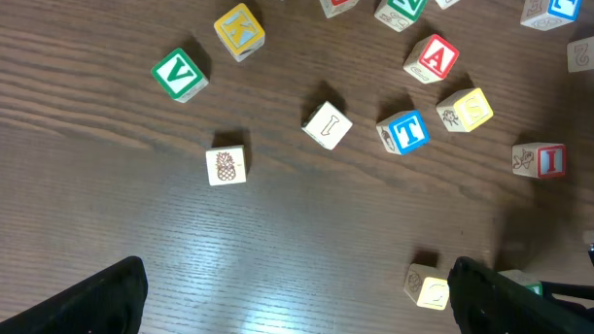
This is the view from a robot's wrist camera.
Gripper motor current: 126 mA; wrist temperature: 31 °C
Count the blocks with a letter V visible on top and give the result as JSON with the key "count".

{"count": 1}

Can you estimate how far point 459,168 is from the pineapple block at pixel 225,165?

Close to 0.231 m.

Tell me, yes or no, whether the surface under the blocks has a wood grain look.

Yes, the surface has a visible wood grain.

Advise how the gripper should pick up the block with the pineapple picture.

Close the fingers gently on two opposite sides of the block and lift it straight up.

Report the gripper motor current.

126 mA

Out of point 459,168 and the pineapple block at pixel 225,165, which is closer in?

The nearer one is the pineapple block at pixel 225,165.

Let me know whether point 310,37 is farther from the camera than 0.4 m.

no

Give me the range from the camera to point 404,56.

Maybe 0.298 m.

